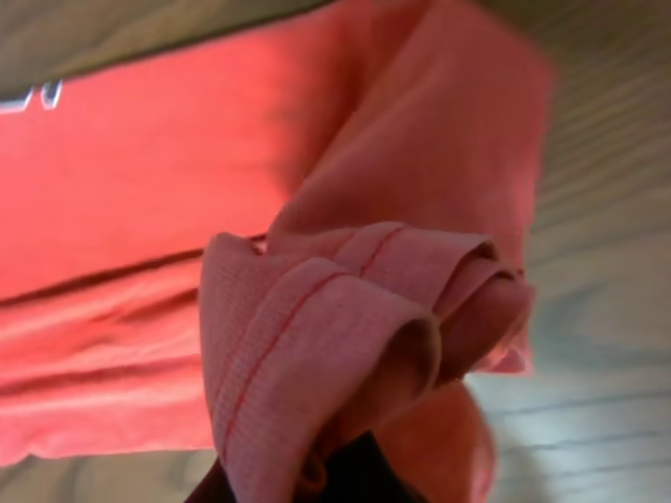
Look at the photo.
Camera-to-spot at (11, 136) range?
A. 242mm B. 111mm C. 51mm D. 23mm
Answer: A.
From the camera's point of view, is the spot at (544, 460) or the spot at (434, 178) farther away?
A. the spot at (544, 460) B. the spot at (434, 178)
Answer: A.
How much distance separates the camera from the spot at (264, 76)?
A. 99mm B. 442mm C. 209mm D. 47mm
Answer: C.
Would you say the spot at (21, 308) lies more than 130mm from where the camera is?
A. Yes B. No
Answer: A.
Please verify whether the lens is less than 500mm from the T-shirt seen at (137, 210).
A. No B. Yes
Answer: B.
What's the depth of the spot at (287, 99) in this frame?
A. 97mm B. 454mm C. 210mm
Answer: C.
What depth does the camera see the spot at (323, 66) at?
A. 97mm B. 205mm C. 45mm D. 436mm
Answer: B.
